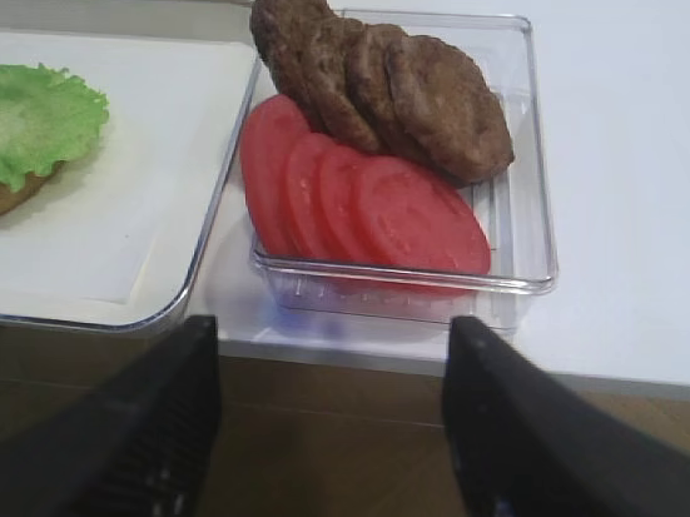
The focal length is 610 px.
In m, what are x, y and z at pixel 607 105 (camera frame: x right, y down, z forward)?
(0.166, -0.097, 0.389)

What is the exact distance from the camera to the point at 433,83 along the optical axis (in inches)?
12.93

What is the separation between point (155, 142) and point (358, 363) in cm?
18.8

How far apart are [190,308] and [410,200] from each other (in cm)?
12.3

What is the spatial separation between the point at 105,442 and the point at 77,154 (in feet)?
0.976

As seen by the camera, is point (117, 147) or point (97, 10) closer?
point (117, 147)

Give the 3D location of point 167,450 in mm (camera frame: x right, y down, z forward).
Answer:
(-26, 28, 90)

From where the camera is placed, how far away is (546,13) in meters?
0.445

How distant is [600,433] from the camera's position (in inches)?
3.02

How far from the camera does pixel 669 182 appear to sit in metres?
0.352

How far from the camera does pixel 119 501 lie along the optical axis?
71 millimetres

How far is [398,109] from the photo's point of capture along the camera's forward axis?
30.7 centimetres

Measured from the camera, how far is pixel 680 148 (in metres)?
0.367

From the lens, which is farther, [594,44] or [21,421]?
[21,421]

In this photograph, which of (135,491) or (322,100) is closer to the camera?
(135,491)

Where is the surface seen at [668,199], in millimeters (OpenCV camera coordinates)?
(180, -33, 345)

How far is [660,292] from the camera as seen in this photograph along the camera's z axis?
1.022ft

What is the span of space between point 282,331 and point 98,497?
0.237m

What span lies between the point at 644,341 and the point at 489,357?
231 mm

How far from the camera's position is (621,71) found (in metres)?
0.407

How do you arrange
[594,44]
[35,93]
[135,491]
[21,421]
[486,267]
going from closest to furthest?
[135,491]
[486,267]
[35,93]
[594,44]
[21,421]

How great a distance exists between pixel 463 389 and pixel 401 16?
31.1 cm

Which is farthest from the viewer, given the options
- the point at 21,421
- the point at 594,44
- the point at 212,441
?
the point at 21,421
